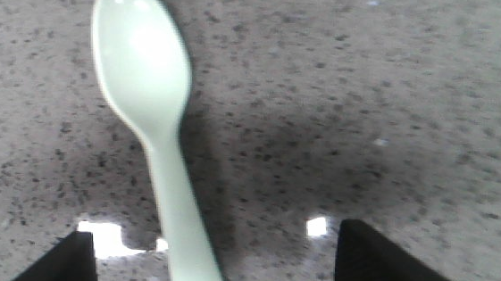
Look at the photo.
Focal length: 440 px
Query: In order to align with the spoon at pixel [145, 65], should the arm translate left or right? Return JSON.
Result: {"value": "left"}
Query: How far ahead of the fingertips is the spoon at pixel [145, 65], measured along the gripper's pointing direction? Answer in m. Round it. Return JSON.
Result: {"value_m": 0.06}
